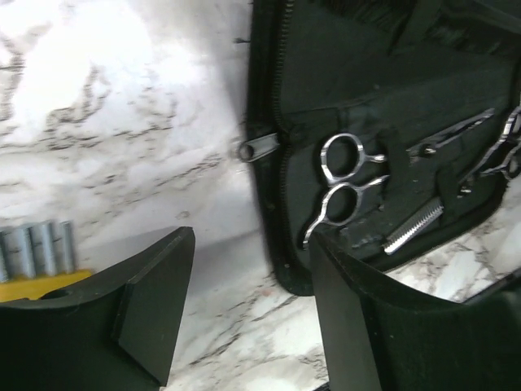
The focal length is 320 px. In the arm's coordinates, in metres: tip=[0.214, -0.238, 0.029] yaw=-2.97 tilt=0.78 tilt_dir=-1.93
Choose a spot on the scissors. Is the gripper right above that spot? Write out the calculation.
Scissors: at (427, 147)
Going straight down, the gripper lands at: (235, 229)
Error right in the image ≈ 0.125 m
Error up in the image ≈ 0.039 m
Image right, in the arm's axes = (cos(yaw), sin(yaw)) = (cos(-2.97), sin(-2.97)) = (-0.985, -0.171)
Image up, in the arm's axes = (-sin(yaw), cos(yaw)) = (0.171, -0.985)
Move = error right × image right + error up × image up = 0.125 × (-0.985, -0.171) + 0.039 × (0.171, -0.985) = (-0.116, -0.060) m
Goal = tip + move = (0.214, -0.238) + (-0.116, -0.060) = (0.098, -0.298) m
Distance to move = √((-0.116)² + (-0.060)²) = 0.131 m
Lined up (within 0.02 m)? 0.131 ≥ 0.02, so no
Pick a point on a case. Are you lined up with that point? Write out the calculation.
Case: at (387, 72)
Going straight down, the gripper lands at: (235, 229)
Error right in the image ≈ 0.084 m
Error up in the image ≈ 0.080 m
Image right, in the arm's axes = (cos(yaw), sin(yaw)) = (cos(-2.97), sin(-2.97)) = (-0.985, -0.171)
Image up, in the arm's axes = (-sin(yaw), cos(yaw)) = (0.171, -0.985)
Move = error right × image right + error up × image up = 0.084 × (-0.985, -0.171) + 0.080 × (0.171, -0.985) = (-0.069, -0.093) m
Goal = tip + move = (0.214, -0.238) + (-0.069, -0.093) = (0.145, -0.331) m
Distance to move = √((-0.069)² + (-0.093)²) = 0.116 m
Lined up (within 0.02 m)? 0.116 ≥ 0.02, so no
